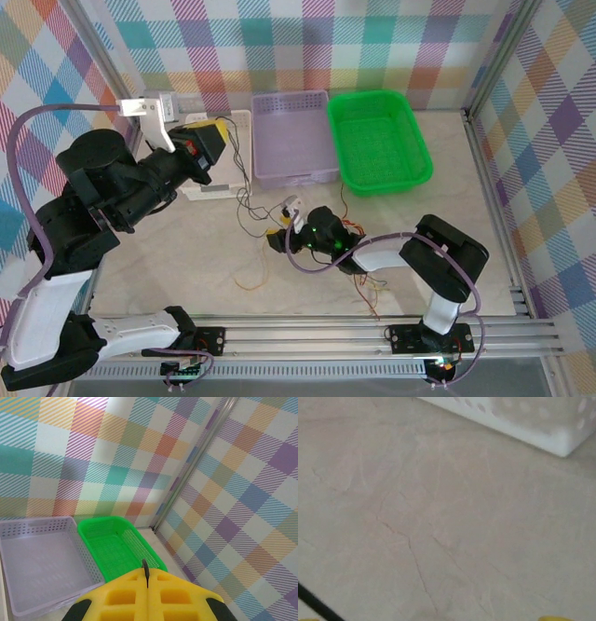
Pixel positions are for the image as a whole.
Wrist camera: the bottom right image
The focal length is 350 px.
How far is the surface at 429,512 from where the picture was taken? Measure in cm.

about 24.8 centimetres

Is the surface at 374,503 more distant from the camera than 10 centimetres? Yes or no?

yes

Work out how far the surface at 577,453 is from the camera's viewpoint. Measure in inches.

about 9.9 inches

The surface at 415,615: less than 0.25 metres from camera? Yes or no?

yes

